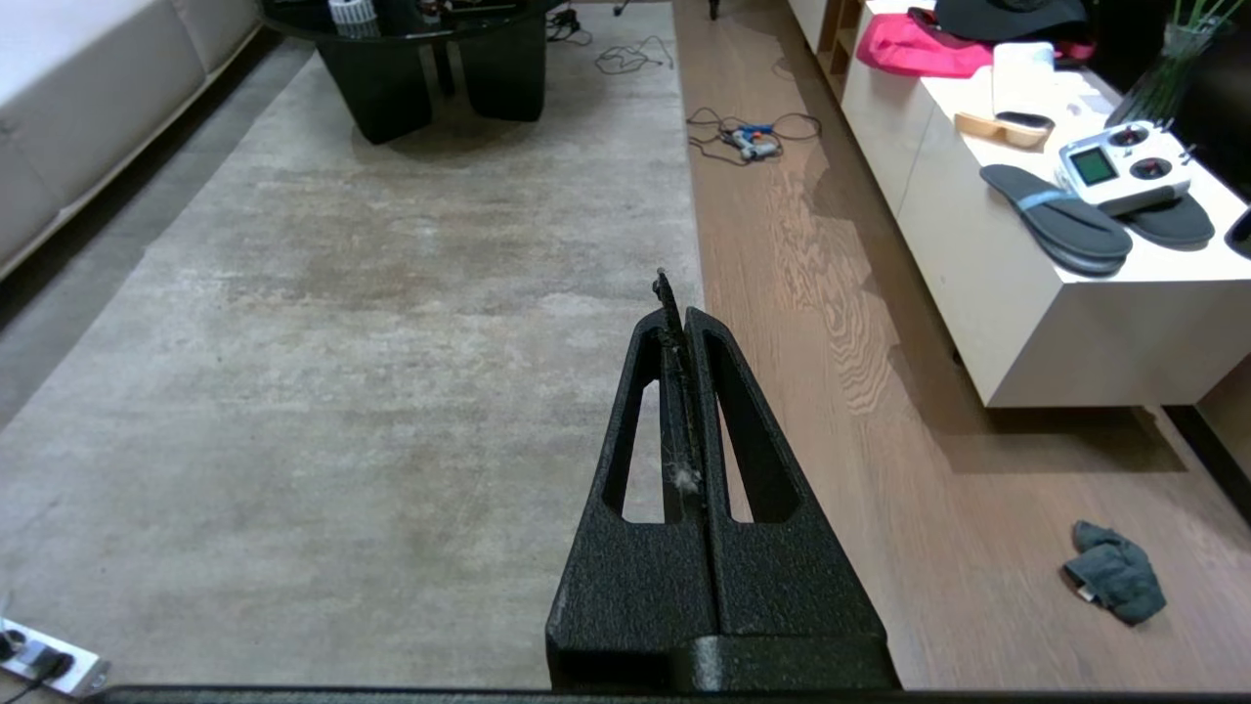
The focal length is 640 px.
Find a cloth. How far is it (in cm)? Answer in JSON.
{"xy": [1114, 582], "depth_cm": 96.8}
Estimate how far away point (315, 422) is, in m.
1.26
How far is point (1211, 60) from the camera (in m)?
1.15
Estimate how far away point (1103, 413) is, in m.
1.25
